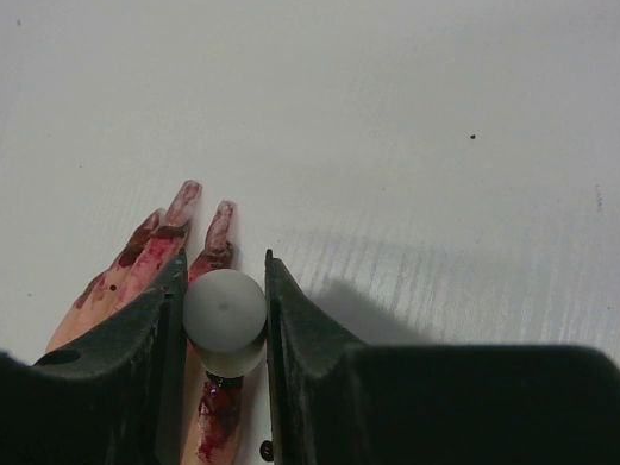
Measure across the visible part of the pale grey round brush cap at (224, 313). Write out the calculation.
Real span ≈ 3.1 cm
Endpoints: (224, 269), (224, 377)
Span in the image = 377 − 269 = 108 px
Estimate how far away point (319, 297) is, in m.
0.167
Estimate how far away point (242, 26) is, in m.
0.222
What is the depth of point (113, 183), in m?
0.239
